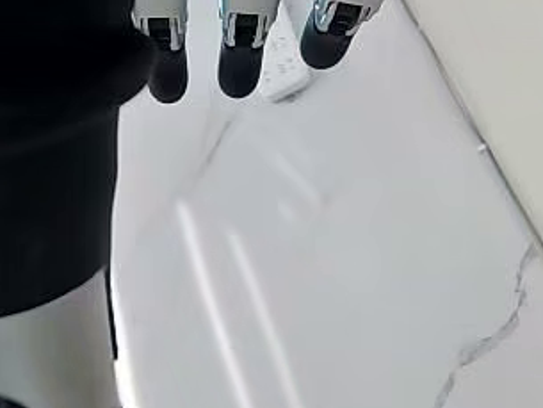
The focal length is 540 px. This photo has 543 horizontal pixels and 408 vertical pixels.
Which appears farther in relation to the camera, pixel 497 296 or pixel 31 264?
pixel 497 296

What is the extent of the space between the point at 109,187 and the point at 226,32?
0.501 feet

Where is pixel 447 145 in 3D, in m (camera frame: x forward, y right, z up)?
(0.683, 0.196, 0.066)

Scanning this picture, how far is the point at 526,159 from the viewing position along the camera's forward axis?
590 mm

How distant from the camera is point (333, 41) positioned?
19.1 cm

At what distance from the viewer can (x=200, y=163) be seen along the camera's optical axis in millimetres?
757

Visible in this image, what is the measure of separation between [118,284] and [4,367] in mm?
716

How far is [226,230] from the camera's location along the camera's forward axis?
2.354 feet

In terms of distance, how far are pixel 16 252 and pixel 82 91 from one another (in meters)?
0.02

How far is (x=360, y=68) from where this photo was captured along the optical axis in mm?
737

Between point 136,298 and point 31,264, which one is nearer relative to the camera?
point 31,264

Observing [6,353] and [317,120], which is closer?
[6,353]

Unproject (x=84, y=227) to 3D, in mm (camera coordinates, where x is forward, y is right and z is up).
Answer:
(53, -19, -2)

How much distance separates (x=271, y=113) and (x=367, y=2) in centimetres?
62.4

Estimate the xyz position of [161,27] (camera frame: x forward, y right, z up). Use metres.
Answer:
(0.160, -0.033, 0.053)

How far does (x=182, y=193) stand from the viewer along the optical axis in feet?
2.46

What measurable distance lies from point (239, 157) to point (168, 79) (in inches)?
21.32

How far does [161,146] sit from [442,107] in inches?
14.33

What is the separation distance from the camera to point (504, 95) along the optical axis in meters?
0.60

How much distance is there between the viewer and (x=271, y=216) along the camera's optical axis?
709 millimetres

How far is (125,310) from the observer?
0.72m
